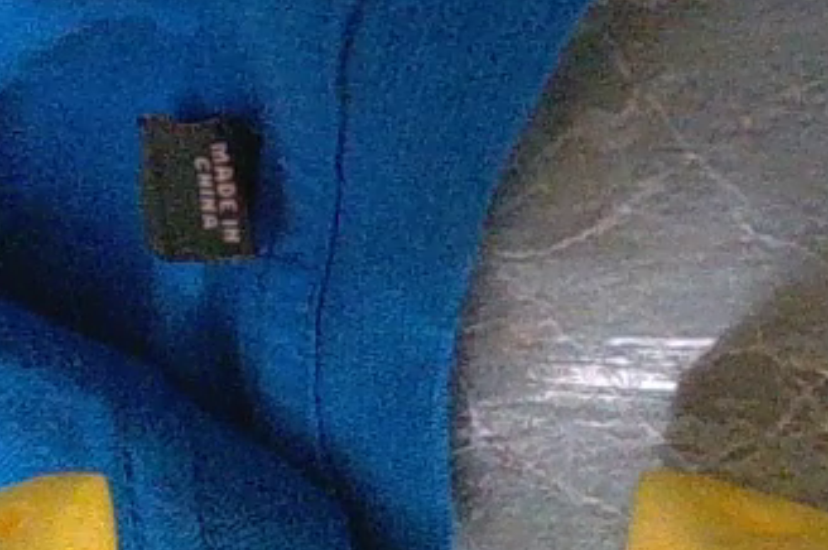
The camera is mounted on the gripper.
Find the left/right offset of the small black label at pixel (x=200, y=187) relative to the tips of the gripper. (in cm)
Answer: 1.7 centimeters left.
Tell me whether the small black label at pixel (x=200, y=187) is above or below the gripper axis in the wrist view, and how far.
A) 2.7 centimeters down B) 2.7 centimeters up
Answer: B
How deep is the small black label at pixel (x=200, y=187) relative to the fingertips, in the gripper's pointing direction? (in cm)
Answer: 1.6 centimeters.
